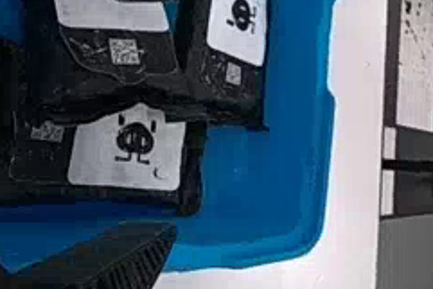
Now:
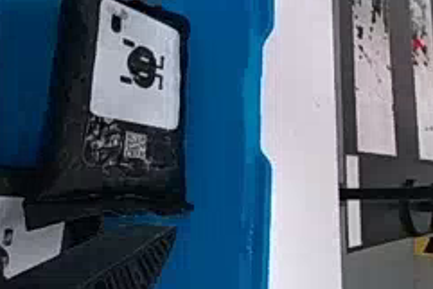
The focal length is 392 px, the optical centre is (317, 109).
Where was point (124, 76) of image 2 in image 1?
[229, 19]
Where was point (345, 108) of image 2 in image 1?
[387, 81]
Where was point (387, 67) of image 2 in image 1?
[432, 44]
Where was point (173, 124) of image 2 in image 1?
[259, 62]
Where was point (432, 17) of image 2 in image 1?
out of view
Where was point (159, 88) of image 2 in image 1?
[251, 32]
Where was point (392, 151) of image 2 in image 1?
[430, 128]
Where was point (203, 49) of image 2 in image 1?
[284, 4]
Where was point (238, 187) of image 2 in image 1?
[308, 114]
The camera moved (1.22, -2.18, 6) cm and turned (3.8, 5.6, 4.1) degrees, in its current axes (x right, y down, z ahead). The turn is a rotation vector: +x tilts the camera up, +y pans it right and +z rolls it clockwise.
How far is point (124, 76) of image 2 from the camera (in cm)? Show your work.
Match in image 1: (229, 19)
Lens distortion: small
Corrected for the turn = (229, 19) rotated by (-3.8, -5.6, -4.1) degrees = (184, 52)
Shift in x = 184 - 124 = 60 px
Pixels from centre = 184 - 317 = -133 px
Depth = (focal length · move right - pixels from centre · move ahead) / shift = (392 · 1.22 - (-133) · 6) / 60 = (478.24 - (-798)) / 60 = 1276.24 / 60 = 21.3 cm
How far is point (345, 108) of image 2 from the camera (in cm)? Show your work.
Match in image 1: (387, 81)
Lens distortion: small
Corrected for the turn = (387, 81) rotated by (-3.8, -5.6, -4.1) degrees = (347, 104)
Shift in y = 104 - 108 = -4 px, too small to triangulate
Estimated depth ≈ 184.7 cm
